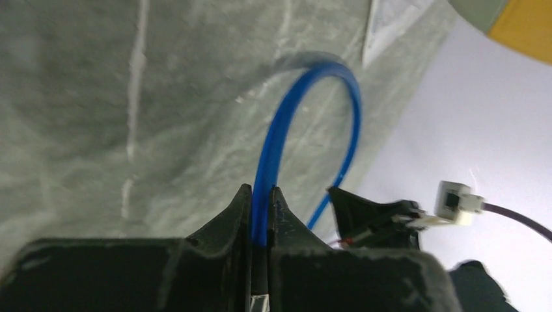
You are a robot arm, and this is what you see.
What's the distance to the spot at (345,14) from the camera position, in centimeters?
22.2 cm
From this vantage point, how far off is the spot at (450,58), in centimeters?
59.1 cm
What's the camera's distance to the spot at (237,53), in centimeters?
15.9 cm
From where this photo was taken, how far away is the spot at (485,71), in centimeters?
56.0 cm
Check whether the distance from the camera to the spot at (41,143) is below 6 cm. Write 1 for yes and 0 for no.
0
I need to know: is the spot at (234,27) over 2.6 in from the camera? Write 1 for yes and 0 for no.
1
